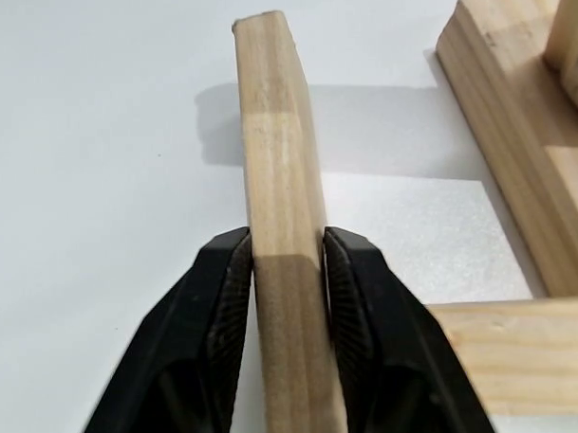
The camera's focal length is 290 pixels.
What's the distance from my viewpoint to the held leg located at (274, 135)?
a. 0.10 m b. 0.20 m
a. 0.10 m
Depth order question: does the surface at (177, 132) come after the side crossbar located at (496, 352) going away from the camera?
a. Yes b. No
a. Yes
How far from the camera would you say the seat board located at (515, 135) is?
a. 0.01 m b. 0.05 m c. 0.03 m d. 0.10 m
d. 0.10 m
Depth to the surface at (177, 235), please.
a. 0.20 m b. 0.13 m
b. 0.13 m
Looking at this photo, would you say the surface at (536, 362) is nearer to the camera than the surface at (519, 272)?
a. Yes b. No
a. Yes
distance camera the surface at (264, 191)
a. 0.06 m b. 0.09 m c. 0.14 m
b. 0.09 m
